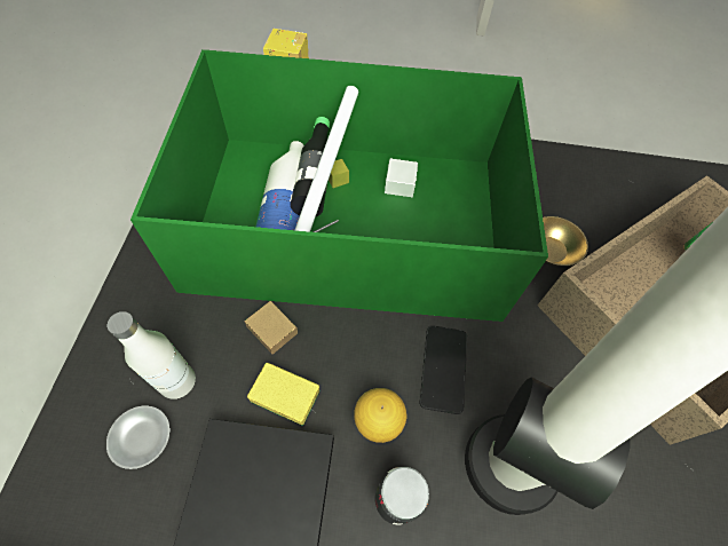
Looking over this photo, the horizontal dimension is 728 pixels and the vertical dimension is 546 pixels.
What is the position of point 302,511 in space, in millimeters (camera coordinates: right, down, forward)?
(-86, 332, 651)

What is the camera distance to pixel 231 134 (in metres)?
1.040

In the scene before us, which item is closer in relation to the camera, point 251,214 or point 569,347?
point 569,347

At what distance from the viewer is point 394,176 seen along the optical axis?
3.160ft

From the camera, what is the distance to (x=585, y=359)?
46.5 cm

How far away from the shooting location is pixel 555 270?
36.00 inches

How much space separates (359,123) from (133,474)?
76.0 centimetres

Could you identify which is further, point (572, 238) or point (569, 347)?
point (572, 238)

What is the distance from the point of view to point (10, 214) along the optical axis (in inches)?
79.48

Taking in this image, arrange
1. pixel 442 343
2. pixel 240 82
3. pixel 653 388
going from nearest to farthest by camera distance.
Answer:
pixel 653 388 < pixel 442 343 < pixel 240 82

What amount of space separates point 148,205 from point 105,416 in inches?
13.44

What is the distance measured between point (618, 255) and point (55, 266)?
201.3cm

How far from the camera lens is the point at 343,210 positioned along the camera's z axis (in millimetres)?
966

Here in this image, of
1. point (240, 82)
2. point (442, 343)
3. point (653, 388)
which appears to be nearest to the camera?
point (653, 388)

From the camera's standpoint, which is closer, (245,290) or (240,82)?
(245,290)

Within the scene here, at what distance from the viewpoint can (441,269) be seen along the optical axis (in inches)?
28.18

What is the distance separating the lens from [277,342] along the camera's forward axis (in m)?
0.786

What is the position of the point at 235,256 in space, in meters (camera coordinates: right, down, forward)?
(-0.202, -0.025, 0.732)

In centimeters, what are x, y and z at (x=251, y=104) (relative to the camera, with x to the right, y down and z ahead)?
(-23.4, -34.9, 96.5)

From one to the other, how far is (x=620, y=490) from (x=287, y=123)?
0.906 m

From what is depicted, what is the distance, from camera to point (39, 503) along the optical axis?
0.674 m

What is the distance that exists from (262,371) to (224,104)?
56.8cm

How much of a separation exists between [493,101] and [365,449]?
2.250ft
